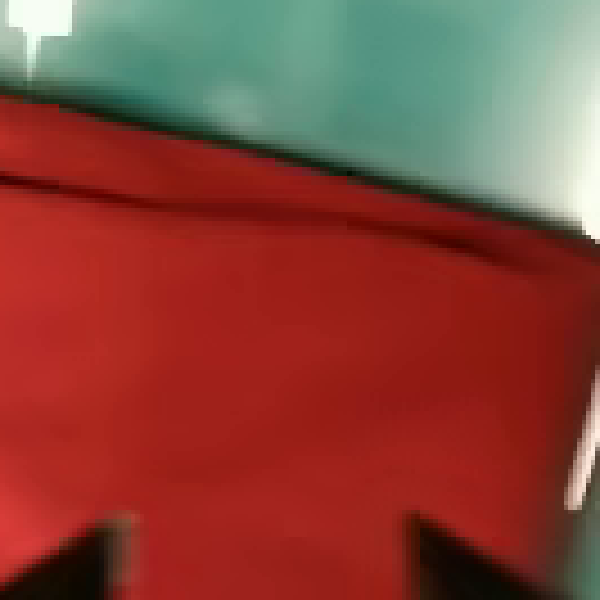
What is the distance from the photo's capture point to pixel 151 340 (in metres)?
0.310

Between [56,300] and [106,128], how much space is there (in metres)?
0.061

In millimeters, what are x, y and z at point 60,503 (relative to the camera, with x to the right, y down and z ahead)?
(-82, 69, 344)

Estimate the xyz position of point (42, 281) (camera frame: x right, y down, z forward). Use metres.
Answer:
(-0.083, -0.006, 0.330)

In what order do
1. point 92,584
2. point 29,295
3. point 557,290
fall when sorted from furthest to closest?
point 29,295 → point 557,290 → point 92,584

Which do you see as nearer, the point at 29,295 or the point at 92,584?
the point at 92,584

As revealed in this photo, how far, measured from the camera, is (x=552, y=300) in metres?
0.245

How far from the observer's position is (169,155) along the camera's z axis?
29.3 centimetres

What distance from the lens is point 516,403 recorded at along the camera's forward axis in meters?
0.256

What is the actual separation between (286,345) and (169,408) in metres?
0.050

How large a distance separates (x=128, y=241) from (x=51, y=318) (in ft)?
0.152

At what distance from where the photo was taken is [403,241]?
0.260 m

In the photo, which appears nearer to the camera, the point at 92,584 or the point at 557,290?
the point at 92,584

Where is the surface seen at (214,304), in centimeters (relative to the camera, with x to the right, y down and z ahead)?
(-2.4, 0.1, 29.5)

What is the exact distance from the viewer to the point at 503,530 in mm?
265

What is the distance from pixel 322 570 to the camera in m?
0.299

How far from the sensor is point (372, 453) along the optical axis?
281 millimetres

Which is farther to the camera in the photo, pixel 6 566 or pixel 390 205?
pixel 6 566

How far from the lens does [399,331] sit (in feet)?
0.873

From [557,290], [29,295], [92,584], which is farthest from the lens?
[29,295]

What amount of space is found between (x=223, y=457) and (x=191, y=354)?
3.3cm

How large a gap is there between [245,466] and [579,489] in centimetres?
9.6
